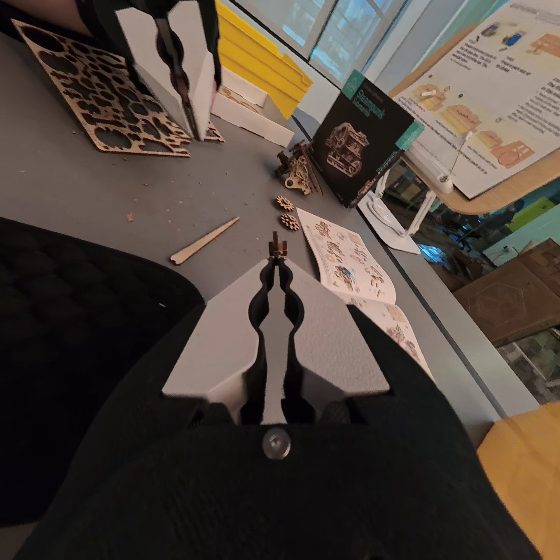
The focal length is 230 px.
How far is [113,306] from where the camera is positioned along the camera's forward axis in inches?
5.10

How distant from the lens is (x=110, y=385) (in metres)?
0.11

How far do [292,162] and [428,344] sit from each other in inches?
13.06

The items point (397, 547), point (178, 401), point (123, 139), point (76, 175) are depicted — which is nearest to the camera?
point (397, 547)

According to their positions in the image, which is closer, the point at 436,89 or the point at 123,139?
the point at 123,139

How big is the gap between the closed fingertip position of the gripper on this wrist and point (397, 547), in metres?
0.13

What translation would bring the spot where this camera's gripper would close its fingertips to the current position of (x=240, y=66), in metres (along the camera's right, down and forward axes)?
(-0.084, -0.449, 0.355)

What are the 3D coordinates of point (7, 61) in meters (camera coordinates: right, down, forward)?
(-0.261, -0.209, 0.225)

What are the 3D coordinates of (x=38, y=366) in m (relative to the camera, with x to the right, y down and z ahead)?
(-0.103, 0.037, 0.100)

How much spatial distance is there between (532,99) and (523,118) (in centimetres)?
3.1

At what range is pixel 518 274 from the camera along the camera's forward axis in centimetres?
201.3

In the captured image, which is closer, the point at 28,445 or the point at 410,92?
the point at 28,445

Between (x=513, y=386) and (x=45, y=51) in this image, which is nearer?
(x=45, y=51)

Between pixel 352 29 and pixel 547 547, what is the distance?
12.449 ft

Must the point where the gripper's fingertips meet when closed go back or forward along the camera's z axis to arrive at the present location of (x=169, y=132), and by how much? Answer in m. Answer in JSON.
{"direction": "forward", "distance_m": 0.141}

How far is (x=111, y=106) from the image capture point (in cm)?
25.2

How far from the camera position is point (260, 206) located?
1.016ft

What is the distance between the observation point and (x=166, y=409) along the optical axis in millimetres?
60

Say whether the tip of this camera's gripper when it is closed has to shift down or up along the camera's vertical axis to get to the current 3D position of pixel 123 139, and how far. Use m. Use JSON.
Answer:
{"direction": "up", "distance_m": 0.133}

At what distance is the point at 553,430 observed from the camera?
0.20 m

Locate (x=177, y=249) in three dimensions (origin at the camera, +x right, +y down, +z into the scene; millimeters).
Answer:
(-87, -26, 199)

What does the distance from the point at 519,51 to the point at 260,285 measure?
1.938ft

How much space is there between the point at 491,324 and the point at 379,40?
10.828ft

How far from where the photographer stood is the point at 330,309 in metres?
0.09

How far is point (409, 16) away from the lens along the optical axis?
2533mm

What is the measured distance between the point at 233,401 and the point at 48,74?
34.2 centimetres

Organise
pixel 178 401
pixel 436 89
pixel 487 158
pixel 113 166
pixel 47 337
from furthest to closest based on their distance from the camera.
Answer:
1. pixel 436 89
2. pixel 487 158
3. pixel 113 166
4. pixel 47 337
5. pixel 178 401
